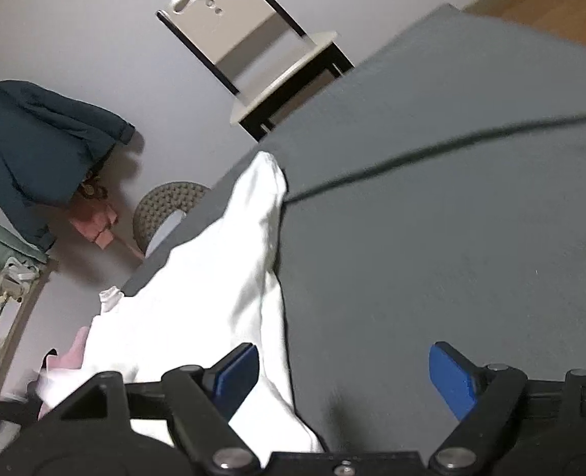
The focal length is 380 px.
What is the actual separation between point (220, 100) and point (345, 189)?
4.879 ft

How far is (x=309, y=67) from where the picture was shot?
108.9 cm

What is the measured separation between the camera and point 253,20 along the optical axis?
4.456 ft

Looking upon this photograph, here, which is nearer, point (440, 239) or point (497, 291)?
point (497, 291)

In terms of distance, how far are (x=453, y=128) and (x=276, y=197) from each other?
0.173 metres

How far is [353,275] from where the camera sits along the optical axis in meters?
0.231

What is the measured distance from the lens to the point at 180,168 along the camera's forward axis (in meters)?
1.759

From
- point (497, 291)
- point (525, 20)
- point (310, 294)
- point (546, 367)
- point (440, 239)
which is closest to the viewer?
point (546, 367)

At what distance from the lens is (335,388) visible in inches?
7.43

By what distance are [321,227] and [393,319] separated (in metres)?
0.115

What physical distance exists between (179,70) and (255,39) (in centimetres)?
35.8

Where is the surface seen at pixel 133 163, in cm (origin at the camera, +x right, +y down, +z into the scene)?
(-77.4, -36.2, 170.2)

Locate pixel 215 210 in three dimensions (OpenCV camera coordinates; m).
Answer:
(-0.101, -0.036, 0.494)

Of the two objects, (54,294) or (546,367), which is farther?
(54,294)

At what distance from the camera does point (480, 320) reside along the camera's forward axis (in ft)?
0.508

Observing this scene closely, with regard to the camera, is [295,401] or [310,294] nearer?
[295,401]

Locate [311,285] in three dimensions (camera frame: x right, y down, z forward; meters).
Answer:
(0.013, 0.032, 0.256)

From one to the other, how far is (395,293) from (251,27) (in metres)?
1.484

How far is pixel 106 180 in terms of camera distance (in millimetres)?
1714

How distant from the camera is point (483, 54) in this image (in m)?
0.287

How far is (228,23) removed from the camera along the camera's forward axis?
4.458 feet

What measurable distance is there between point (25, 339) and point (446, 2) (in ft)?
7.425

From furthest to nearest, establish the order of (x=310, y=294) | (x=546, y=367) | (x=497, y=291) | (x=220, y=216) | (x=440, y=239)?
(x=220, y=216), (x=310, y=294), (x=440, y=239), (x=497, y=291), (x=546, y=367)
